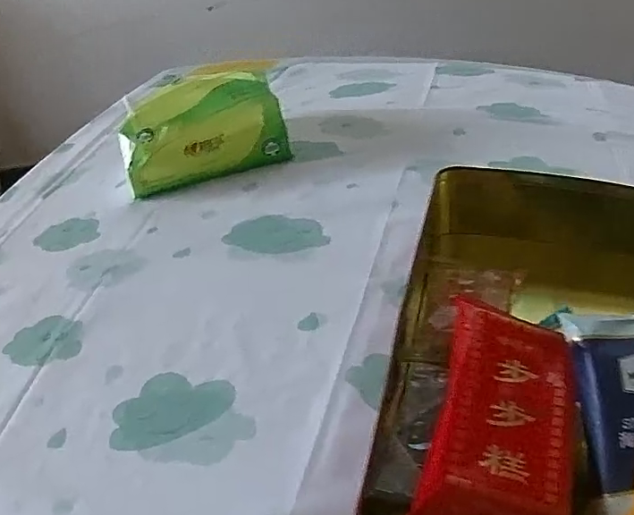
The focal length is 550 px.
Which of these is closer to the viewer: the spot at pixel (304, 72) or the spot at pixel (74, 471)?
The spot at pixel (74, 471).

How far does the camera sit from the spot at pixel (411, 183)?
15.7 in.

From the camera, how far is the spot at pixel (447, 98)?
20.7 in.

